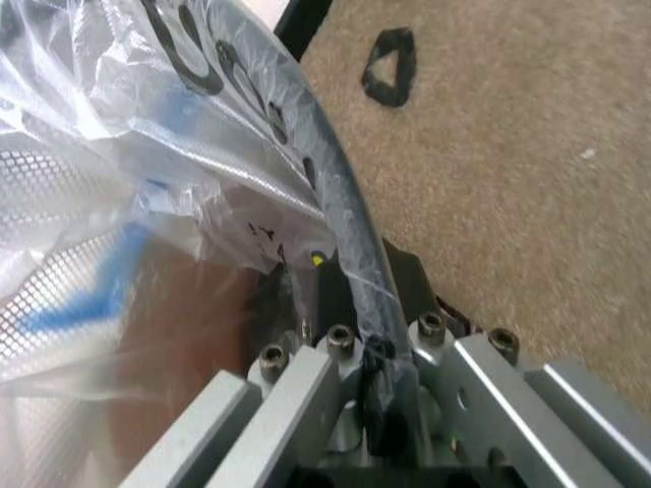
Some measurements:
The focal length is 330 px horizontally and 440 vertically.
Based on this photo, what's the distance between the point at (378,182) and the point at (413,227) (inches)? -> Close to 2.1 in.
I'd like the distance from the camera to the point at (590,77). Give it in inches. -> Around 10.8 in.
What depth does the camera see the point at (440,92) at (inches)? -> I'd estimate 13.0 in.
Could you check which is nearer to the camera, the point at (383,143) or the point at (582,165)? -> I'd say the point at (582,165).
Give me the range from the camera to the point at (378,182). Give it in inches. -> About 14.1 in.
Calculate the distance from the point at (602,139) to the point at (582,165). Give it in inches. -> I get 0.8 in.
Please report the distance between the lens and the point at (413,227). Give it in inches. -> The camera is 13.3 in from the point at (413,227).
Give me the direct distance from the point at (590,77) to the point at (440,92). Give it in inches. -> Straight line: 4.7 in.
